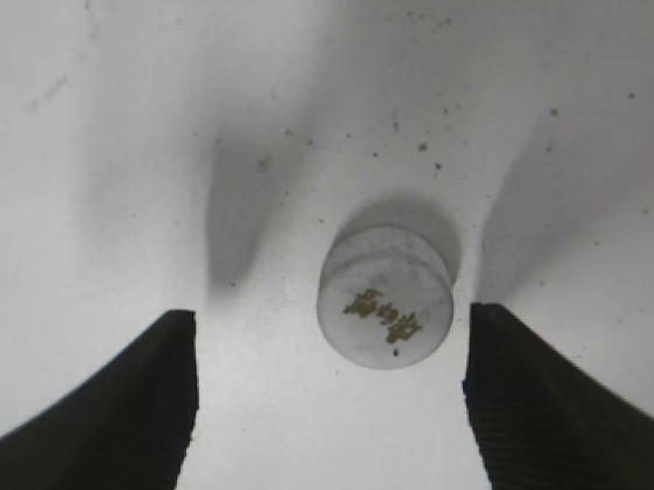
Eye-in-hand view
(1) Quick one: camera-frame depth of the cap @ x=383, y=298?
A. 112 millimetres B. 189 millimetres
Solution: A. 112 millimetres
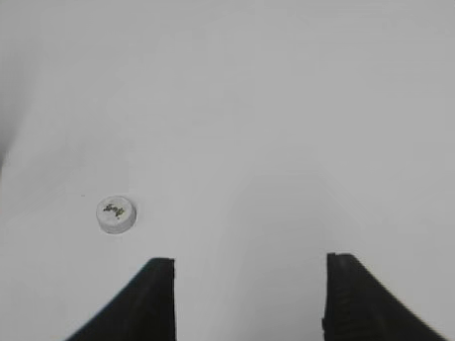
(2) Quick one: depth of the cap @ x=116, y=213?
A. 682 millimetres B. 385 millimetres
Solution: B. 385 millimetres
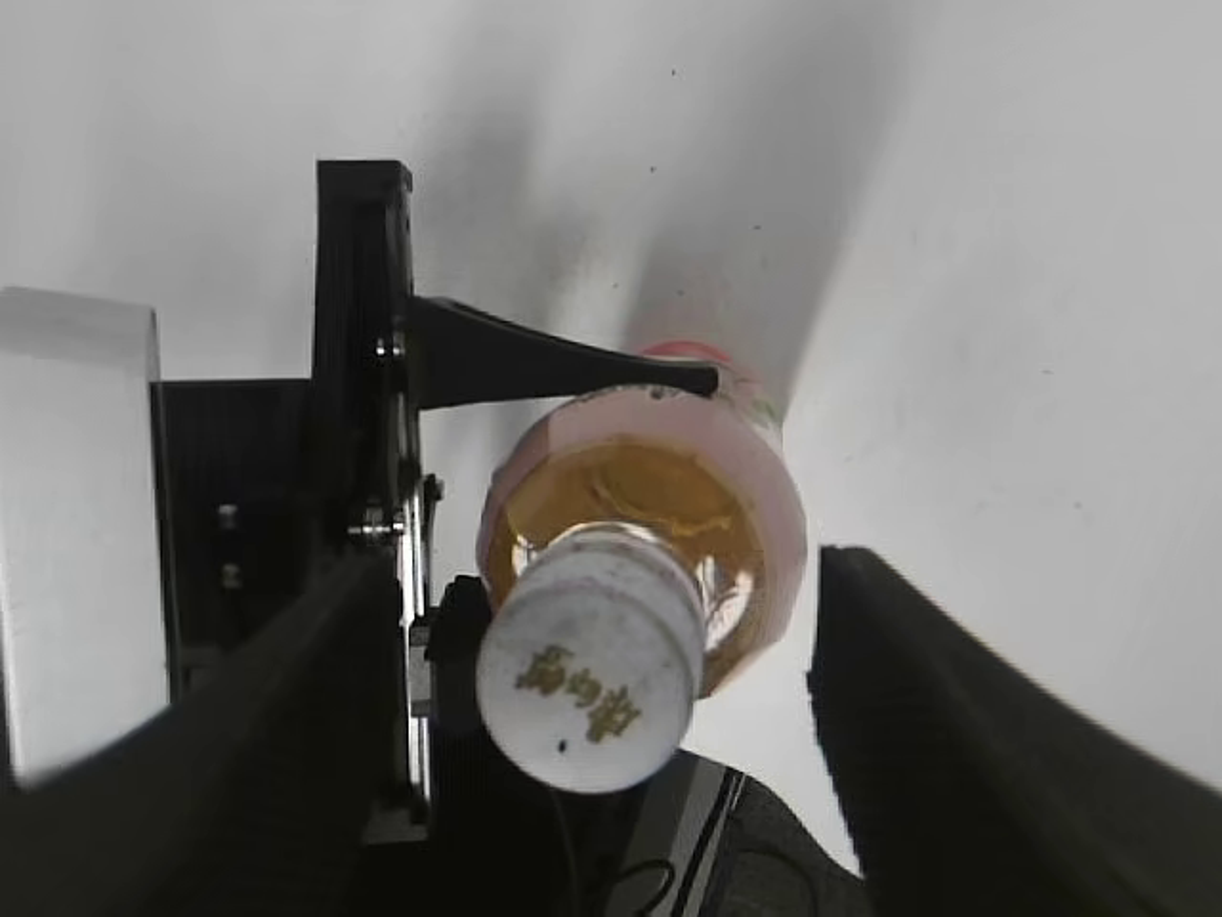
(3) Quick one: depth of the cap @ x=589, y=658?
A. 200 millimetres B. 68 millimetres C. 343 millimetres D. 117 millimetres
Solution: D. 117 millimetres
